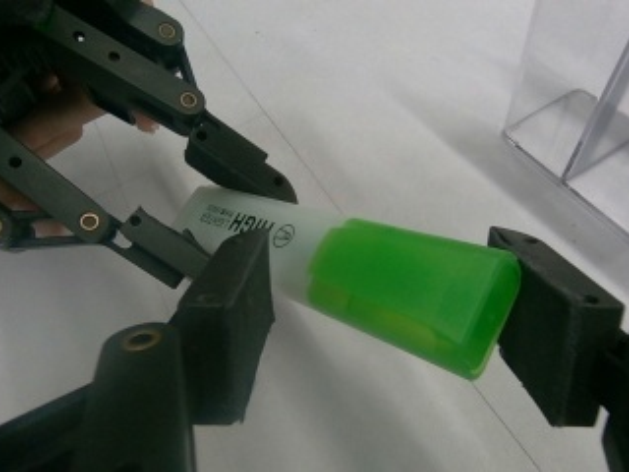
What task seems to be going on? passing a highlighter between two grippers
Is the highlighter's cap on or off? on
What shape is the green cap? flattened, rounded rectangular block
Need the farther of the bright green cap at (409, 292) and point (358, 138) from the camera. Tell me briefly. The farther one is point (358, 138).
